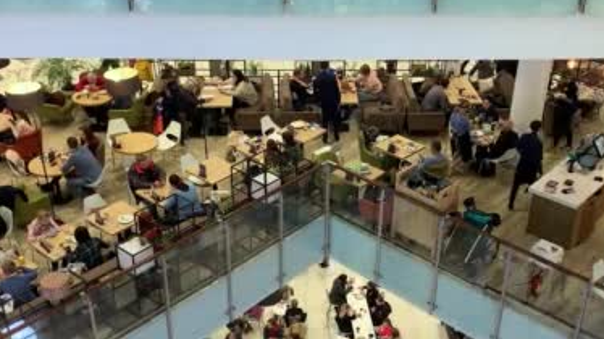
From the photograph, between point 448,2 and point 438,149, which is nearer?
point 448,2

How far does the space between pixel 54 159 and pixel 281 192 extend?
15.9 feet

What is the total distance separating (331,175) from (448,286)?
8.23 ft

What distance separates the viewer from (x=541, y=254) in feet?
41.3

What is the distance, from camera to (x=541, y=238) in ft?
44.9

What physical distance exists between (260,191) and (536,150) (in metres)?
4.64

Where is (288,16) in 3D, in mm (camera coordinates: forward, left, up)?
(9912, 155, 1760)

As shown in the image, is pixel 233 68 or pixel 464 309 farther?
pixel 233 68

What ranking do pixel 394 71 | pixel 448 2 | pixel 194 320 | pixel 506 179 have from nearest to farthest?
pixel 448 2
pixel 194 320
pixel 506 179
pixel 394 71

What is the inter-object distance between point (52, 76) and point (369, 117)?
7.88m

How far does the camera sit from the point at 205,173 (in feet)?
48.8

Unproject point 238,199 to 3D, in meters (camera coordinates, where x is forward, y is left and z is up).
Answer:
(13.58, 1.01, -0.48)

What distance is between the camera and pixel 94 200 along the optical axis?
1439 centimetres

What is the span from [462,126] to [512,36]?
17.8 feet

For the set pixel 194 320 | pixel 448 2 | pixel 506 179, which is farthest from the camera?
pixel 506 179

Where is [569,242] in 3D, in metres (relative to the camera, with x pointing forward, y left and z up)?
(13.44, -4.28, -1.18)

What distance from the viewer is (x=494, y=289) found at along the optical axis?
12039 millimetres

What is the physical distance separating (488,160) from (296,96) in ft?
15.7

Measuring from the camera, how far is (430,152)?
1637 cm

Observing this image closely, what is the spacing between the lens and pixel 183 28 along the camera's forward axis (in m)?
9.96

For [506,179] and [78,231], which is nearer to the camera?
[78,231]

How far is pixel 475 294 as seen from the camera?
40.4ft

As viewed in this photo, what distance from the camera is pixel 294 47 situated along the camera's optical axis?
10044 mm
